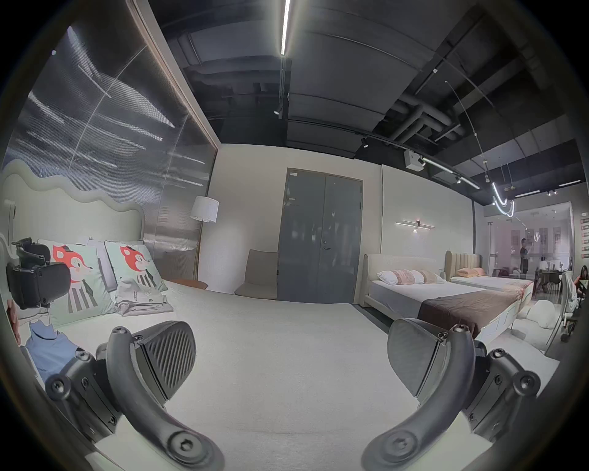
**Depth reading at the spot at pixel (194,160)?**
About 2.18 metres.

**Please tell me the depth of the spot at pixel (368,126) as seen from the camera.**
About 2.10 metres.

**In this picture, how far from the camera is the spot at pixel (147,217)?**
About 1.38 metres.

